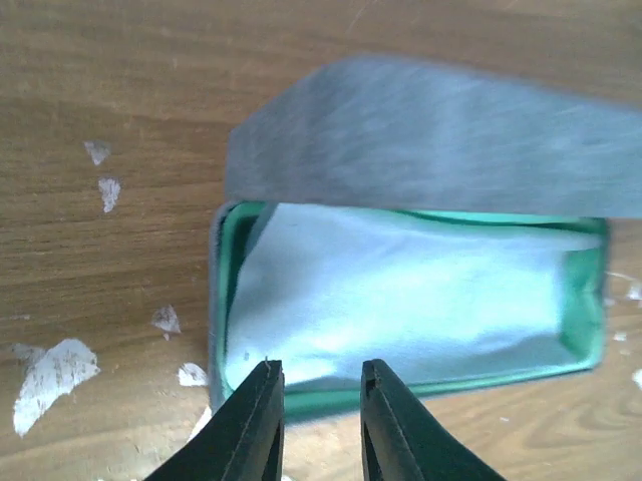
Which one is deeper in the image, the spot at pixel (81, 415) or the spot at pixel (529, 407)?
The spot at pixel (529, 407)
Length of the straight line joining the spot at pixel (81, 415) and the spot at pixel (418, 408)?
93 mm
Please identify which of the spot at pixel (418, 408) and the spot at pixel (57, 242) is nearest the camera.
The spot at pixel (418, 408)
